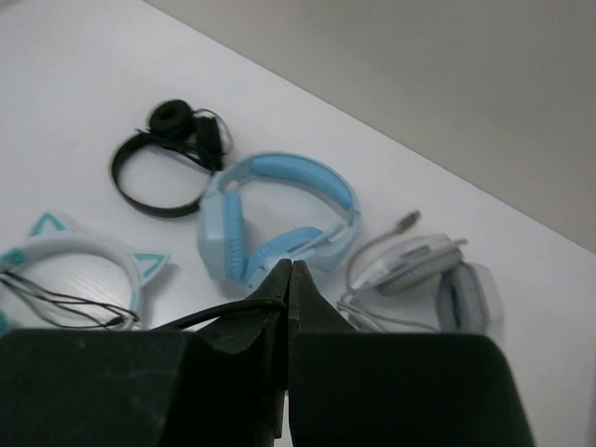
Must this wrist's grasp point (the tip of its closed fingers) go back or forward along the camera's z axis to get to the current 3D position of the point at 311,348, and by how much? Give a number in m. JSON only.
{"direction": "back", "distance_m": 0.117}

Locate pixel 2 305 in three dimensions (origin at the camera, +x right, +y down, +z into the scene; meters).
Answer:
(-0.347, 0.097, 0.413)

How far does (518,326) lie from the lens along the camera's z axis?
506mm

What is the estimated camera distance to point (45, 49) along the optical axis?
598 millimetres

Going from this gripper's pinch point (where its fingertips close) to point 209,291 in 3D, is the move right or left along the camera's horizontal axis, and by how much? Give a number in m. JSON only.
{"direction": "left", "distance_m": 0.115}

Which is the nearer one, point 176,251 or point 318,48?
point 176,251

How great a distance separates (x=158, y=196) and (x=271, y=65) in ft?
1.040

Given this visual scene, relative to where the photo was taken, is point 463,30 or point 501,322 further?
point 463,30

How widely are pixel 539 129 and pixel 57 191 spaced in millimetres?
654

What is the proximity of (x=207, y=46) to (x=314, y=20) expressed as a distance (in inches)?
9.11

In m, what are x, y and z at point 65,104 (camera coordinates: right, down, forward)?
(-0.369, -0.178, 0.555)

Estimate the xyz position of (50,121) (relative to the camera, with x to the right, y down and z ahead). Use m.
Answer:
(-0.379, -0.148, 0.536)

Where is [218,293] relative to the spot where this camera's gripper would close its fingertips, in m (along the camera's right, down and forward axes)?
(-0.105, 0.073, 0.312)

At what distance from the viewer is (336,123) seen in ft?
2.061

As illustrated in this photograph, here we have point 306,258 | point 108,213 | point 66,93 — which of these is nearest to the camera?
point 306,258

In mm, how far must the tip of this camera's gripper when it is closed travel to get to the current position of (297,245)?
258

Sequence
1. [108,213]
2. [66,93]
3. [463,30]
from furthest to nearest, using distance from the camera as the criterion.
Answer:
[66,93]
[108,213]
[463,30]

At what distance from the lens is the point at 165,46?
2.124 ft

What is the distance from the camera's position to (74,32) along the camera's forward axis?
2.056 feet

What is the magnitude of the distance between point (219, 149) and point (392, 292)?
0.300 metres

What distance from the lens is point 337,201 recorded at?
51.8 cm

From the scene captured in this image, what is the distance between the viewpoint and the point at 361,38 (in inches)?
20.58

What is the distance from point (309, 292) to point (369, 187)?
0.487 meters

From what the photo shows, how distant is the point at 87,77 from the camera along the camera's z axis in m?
0.585

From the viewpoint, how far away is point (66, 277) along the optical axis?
0.438 meters

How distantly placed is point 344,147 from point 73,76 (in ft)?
1.483

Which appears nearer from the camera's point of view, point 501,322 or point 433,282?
point 501,322
